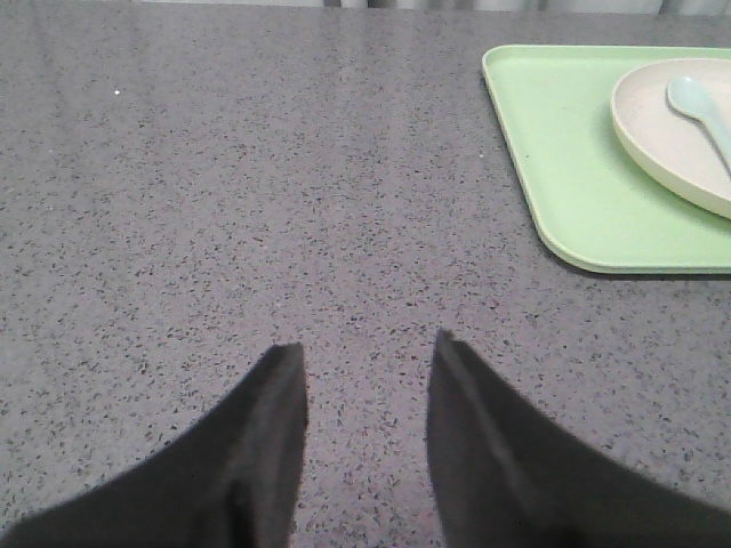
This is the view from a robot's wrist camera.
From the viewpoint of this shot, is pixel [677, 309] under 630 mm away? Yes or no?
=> yes
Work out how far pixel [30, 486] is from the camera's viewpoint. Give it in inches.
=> 9.0 in
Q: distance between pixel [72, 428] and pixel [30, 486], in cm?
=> 2.7 cm
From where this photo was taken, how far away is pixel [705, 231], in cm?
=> 34.6 cm
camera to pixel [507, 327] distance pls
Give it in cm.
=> 29.1 cm
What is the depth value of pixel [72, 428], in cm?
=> 24.7 cm
